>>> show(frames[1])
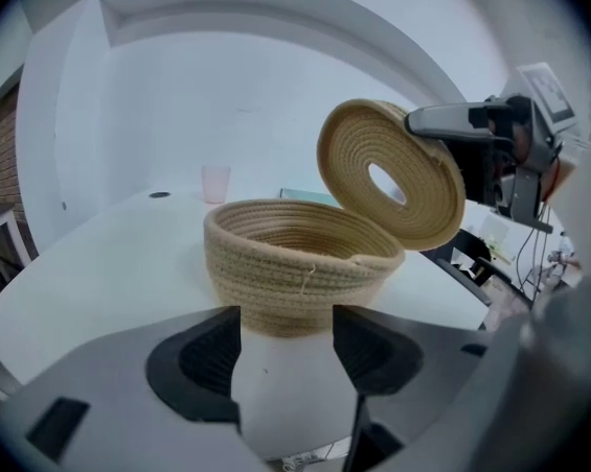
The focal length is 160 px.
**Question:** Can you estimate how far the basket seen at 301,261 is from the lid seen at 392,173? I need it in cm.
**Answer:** about 16.4 centimeters

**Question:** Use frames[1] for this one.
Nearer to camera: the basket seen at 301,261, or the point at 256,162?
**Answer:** the basket seen at 301,261

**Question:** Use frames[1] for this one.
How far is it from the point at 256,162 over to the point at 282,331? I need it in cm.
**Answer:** about 51.8 centimeters

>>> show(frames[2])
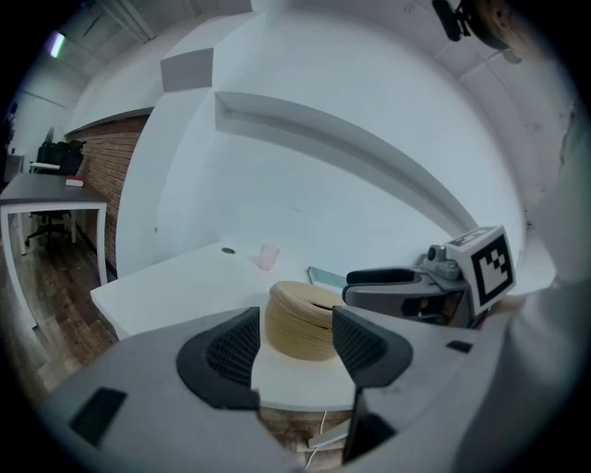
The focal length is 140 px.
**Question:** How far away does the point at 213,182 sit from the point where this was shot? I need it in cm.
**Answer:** about 64.0 centimeters

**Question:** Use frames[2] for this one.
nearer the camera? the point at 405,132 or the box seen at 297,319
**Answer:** the box seen at 297,319

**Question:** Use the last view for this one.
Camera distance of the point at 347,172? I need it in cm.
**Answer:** about 65.3 centimeters

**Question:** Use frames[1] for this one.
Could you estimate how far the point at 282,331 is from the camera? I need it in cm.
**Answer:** about 13.0 centimeters

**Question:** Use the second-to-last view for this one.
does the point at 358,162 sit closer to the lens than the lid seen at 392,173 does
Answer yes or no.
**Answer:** no

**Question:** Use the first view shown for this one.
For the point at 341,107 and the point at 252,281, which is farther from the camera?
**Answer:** the point at 341,107

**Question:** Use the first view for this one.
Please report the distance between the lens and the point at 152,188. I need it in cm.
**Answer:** about 41.8 centimeters

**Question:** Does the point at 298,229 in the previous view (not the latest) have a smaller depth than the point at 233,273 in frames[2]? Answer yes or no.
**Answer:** yes

